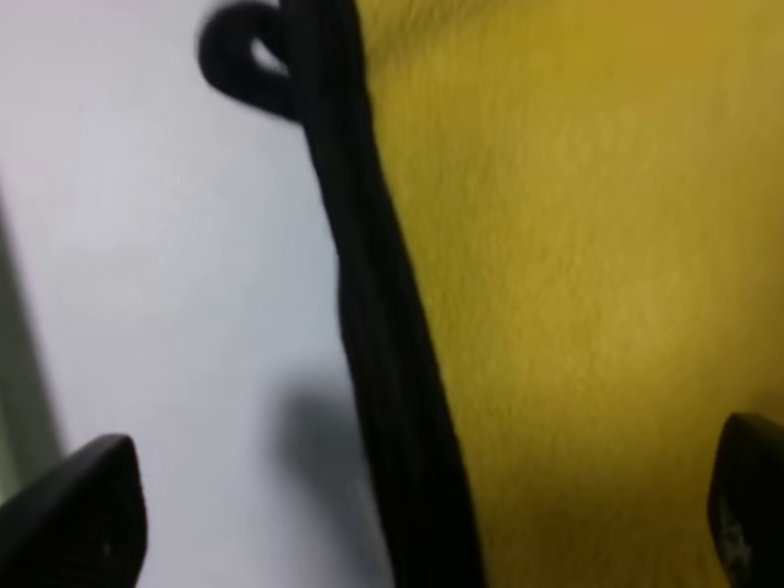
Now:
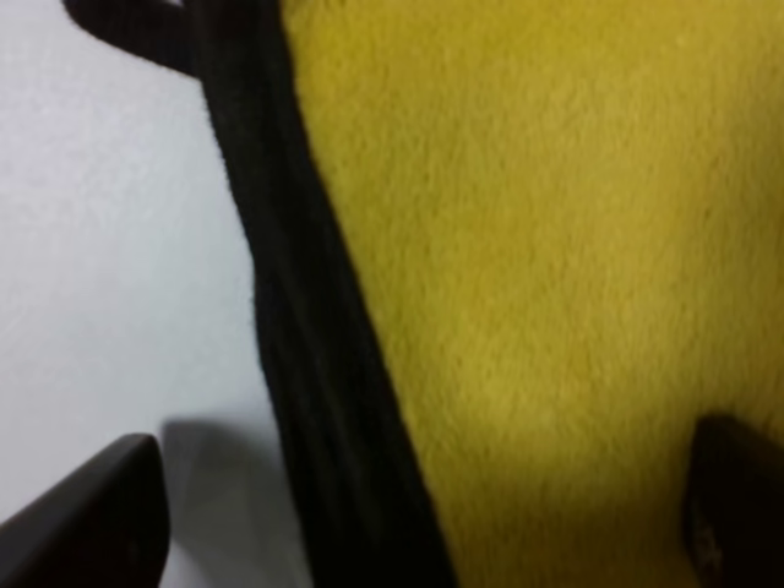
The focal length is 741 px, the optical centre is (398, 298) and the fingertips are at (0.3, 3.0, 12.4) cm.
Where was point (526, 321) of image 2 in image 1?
[540, 304]
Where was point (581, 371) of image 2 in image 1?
[582, 343]
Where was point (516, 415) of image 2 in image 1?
[533, 378]
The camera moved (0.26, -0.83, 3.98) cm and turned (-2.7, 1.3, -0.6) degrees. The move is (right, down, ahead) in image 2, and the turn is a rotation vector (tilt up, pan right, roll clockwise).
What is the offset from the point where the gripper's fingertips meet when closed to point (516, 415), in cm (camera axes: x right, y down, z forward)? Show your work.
In image 1: (533, 378)
Lens distortion: small
Corrected for the turn = (533, 378) rotated by (2.7, -1.3, 0.6) degrees = (515, 344)
Shift in y = 344 - 415 = -71 px
Pixels from centre = 344 - 298 = 46 px
Depth = (focal length · move down - pixels from centre · move ahead) / shift = (741 · (-0.83) - 46 · 3.98) / (-71) = (-615.03 - 183.08) / (-71) = -798.11 / (-71) = 11.2 cm
Right of the camera = (x - centre x) · depth / focal length = (516 - 398) · 11.2 / 741 = 1.8 cm
Down from the camera = (y - centre y) · depth / focal length = (415 - 298) · 11.2 / 741 = 1.8 cm
Offset = (right, down, depth) - fingertips = (1.8, 1.8, 11.2) - (0.3, 3.0, 12.4) = (1.5, -1.2, -1.2) cm
Between the fingers? maybe
